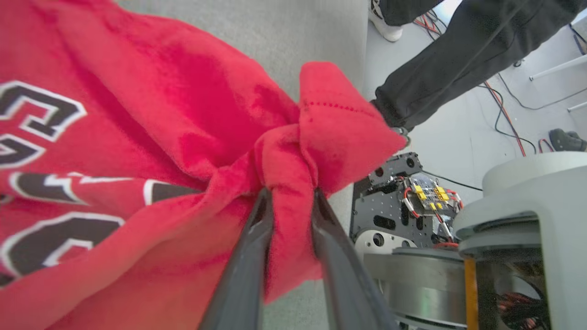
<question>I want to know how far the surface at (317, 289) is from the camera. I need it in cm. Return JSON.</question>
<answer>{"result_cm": 18.0}</answer>
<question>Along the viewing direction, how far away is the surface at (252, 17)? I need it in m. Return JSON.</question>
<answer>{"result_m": 0.213}</answer>
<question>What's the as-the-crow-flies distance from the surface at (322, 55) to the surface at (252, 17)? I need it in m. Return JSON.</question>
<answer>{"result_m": 0.082}</answer>
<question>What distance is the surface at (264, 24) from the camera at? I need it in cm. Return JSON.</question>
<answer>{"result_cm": 21.8}</answer>
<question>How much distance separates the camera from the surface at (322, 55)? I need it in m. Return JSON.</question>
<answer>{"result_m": 0.249}</answer>
